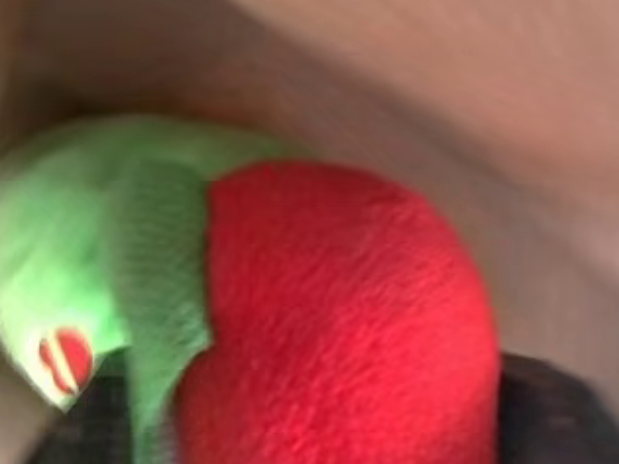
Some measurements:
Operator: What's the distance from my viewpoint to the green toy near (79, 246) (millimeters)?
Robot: 119 mm
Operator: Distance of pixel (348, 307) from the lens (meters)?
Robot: 0.084 m
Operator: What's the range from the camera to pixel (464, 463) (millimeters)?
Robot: 83 mm
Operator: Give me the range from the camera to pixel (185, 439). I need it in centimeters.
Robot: 8.5 cm
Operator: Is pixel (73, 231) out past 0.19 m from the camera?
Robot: no
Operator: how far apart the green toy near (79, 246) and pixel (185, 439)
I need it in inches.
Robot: 1.8 in
